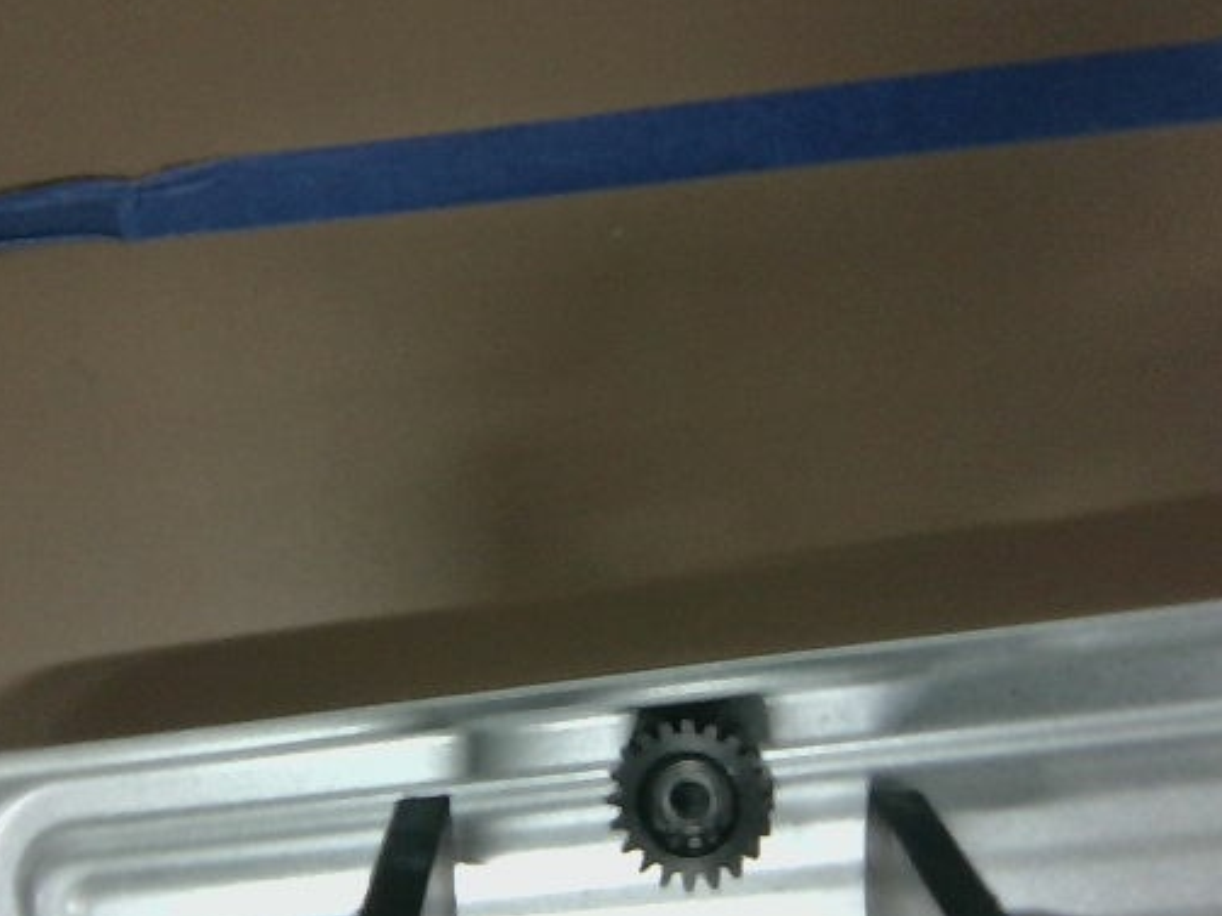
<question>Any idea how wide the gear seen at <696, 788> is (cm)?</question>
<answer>roughly 2.0 centimetres</answer>
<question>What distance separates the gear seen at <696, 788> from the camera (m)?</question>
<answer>roughly 0.147 metres</answer>
